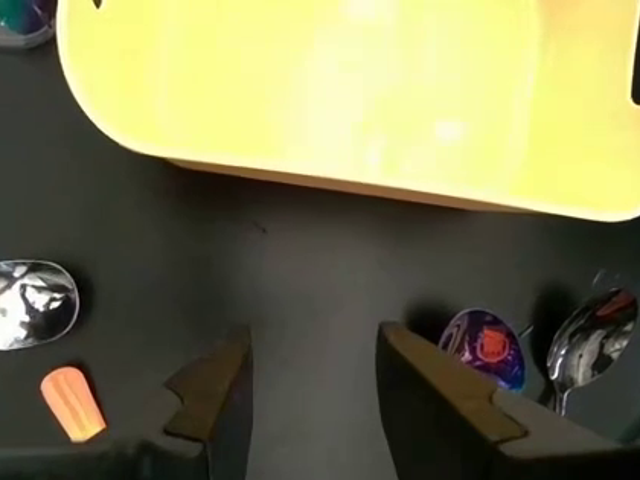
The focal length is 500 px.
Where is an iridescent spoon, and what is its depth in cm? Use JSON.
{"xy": [480, 340], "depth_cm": 20.5}
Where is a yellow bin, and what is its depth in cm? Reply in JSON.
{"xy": [439, 101], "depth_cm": 22.8}
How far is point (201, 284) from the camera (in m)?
0.22
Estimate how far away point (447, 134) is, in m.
0.23
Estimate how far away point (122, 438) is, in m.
0.06
